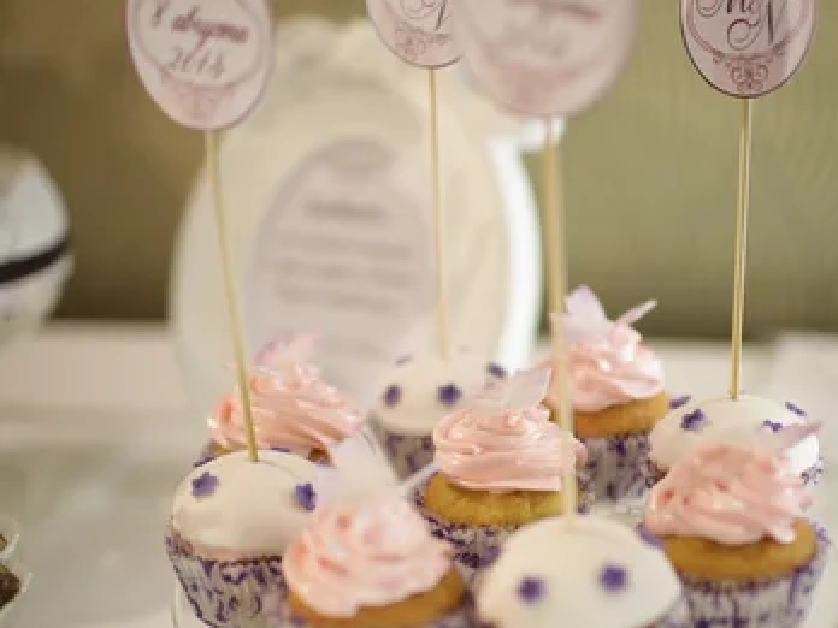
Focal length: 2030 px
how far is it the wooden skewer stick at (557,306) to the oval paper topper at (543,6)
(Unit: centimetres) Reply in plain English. Best guess: 9.7 centimeters.
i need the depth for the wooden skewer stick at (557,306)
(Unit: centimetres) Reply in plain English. 66.5 centimeters.
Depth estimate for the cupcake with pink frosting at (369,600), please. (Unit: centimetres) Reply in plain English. The cupcake with pink frosting at (369,600) sits about 70.1 centimeters away.
